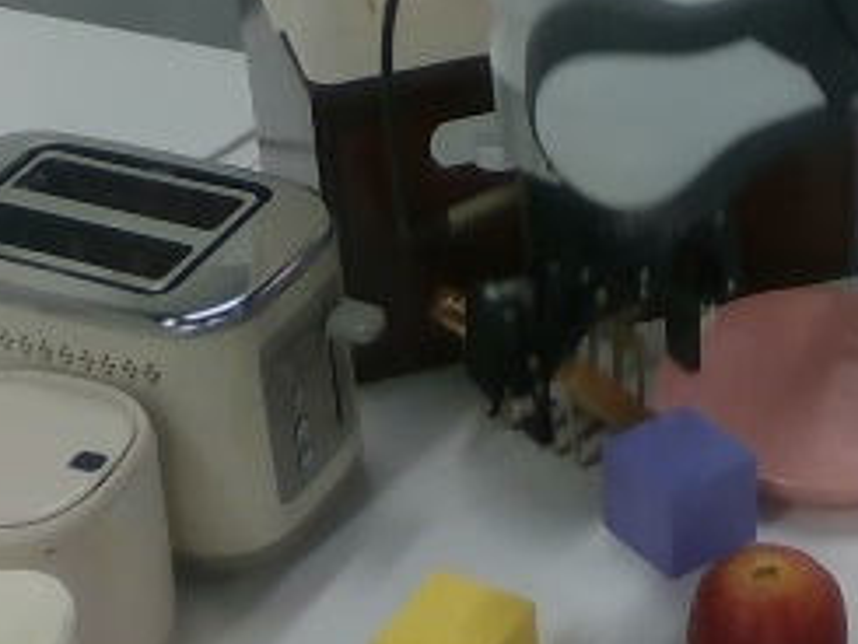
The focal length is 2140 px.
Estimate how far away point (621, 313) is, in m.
1.05
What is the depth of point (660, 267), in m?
1.05
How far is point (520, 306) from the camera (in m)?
1.02
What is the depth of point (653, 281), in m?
1.04
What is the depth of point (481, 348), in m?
1.03
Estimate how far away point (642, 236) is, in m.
0.99
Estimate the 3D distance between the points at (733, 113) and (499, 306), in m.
0.25
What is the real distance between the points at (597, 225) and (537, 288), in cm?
5.5
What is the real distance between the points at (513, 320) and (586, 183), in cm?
20.0
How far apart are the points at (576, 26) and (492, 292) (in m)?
0.24
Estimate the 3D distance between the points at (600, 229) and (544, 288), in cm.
5.1
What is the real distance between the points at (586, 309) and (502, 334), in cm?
4.4
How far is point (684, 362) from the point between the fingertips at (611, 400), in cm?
4.4
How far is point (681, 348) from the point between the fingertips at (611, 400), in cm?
4.6
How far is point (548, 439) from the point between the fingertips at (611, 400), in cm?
4.7
